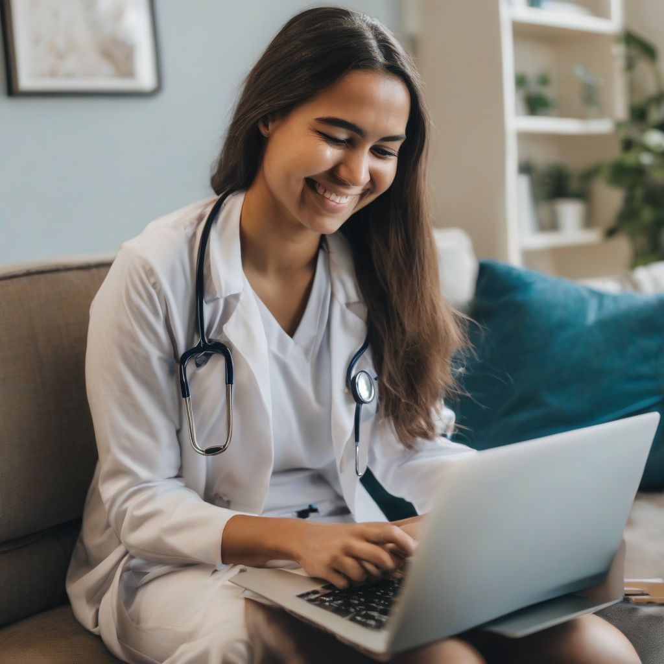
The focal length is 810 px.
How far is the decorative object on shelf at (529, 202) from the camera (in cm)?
300.6
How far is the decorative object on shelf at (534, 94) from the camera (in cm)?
302.1
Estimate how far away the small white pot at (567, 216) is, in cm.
308.4
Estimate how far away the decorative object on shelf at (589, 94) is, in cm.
309.6
